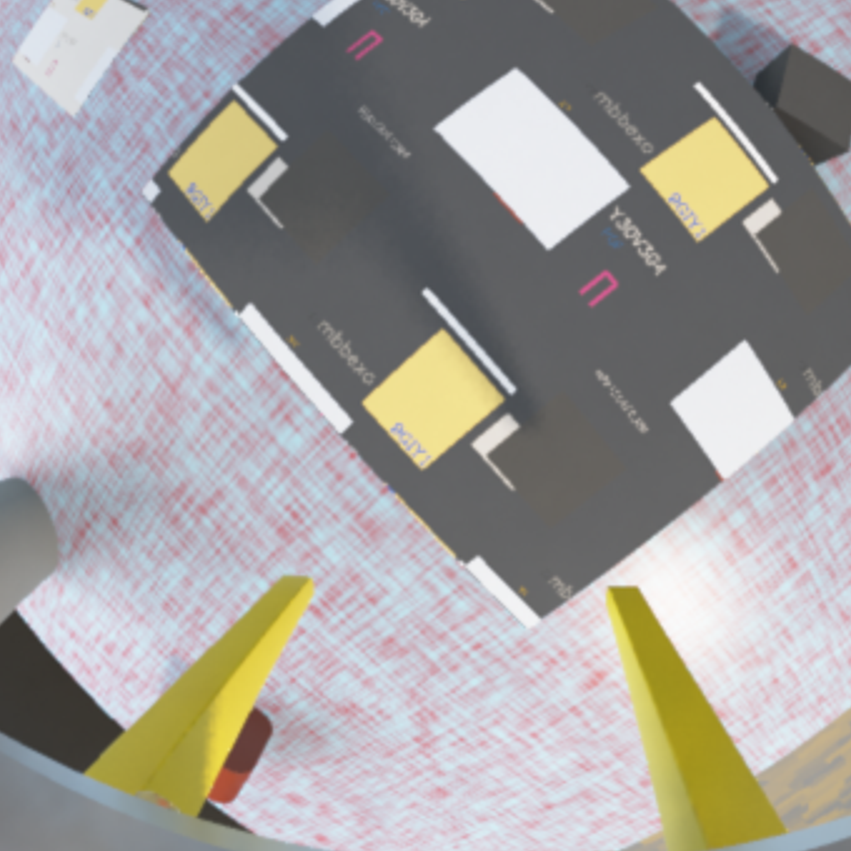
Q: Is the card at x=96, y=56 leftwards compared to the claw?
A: Yes.
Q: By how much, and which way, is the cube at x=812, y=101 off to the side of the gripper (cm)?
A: Right 9.9 centimetres.
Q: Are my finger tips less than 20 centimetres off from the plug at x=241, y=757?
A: Yes.
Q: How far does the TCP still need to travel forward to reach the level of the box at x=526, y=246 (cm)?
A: 3.7 centimetres.
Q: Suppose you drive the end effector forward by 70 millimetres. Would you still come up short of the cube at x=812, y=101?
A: No.
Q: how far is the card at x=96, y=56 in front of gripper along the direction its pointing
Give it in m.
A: 0.063 metres.
